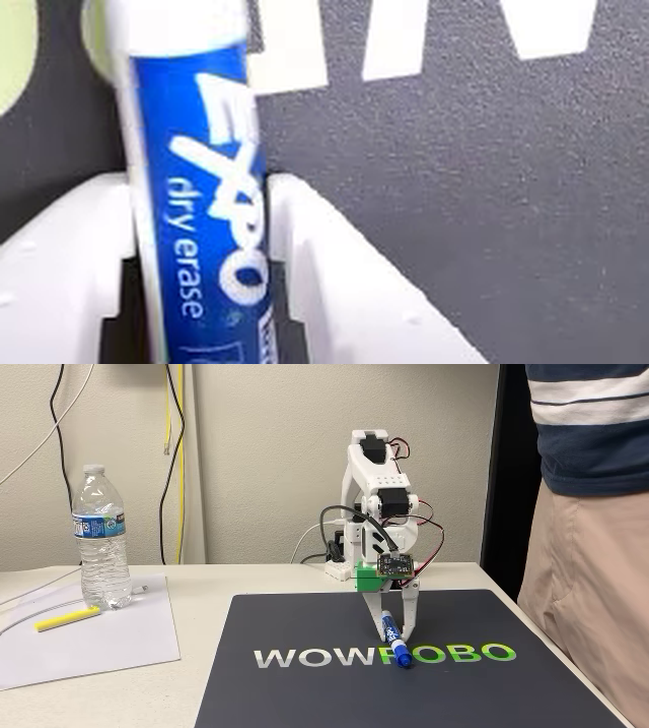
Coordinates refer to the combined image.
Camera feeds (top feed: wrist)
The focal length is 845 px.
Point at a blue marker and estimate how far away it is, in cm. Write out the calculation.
Pixel: (189, 171)
Edge pixels: (125, 137), (258, 118)
Span in the image = √((258 - 125)² + (137 - 118)²) = 134 px
Actual span ≈ 1.7 cm
Distance = focal length × actual span / span in the image = 845 × 1.7 / 134 = 10.7 cm
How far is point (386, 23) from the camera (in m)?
0.11
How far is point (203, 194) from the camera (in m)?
0.11
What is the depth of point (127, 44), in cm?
10.5
